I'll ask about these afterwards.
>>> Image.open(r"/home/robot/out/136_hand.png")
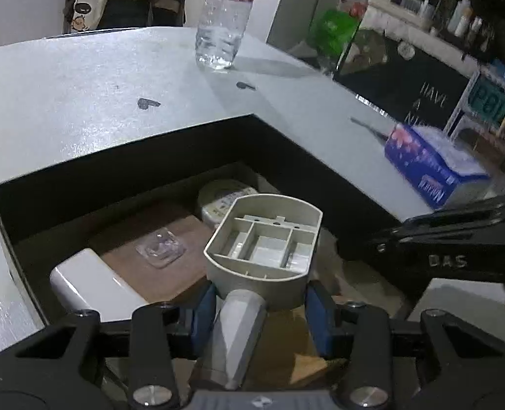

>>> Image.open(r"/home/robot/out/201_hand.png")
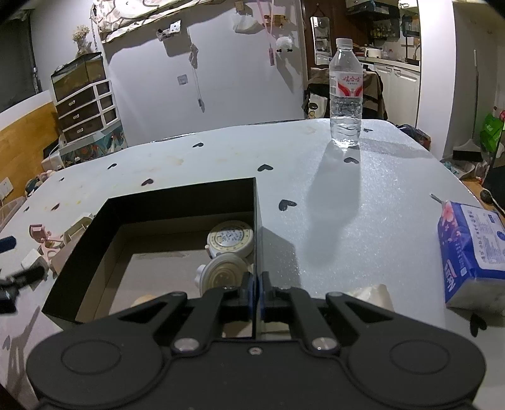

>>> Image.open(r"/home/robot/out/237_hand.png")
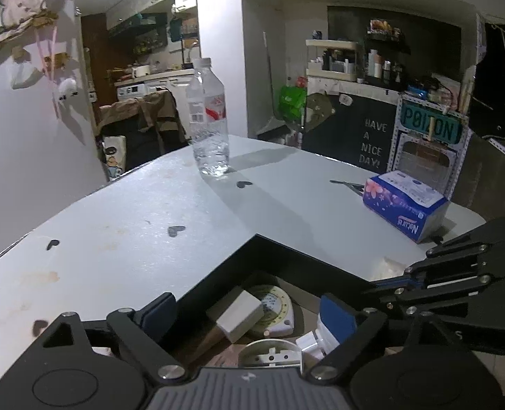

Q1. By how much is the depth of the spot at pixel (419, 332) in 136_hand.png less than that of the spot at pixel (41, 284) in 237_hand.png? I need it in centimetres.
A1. 17.1 cm.

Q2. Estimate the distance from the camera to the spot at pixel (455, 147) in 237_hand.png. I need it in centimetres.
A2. 103.0 cm.

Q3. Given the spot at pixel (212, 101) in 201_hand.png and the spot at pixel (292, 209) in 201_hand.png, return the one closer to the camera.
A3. The spot at pixel (292, 209) in 201_hand.png.

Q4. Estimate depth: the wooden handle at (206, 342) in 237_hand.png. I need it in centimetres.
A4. 18.0 cm.

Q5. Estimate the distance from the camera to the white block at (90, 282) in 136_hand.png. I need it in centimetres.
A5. 15.0 cm.

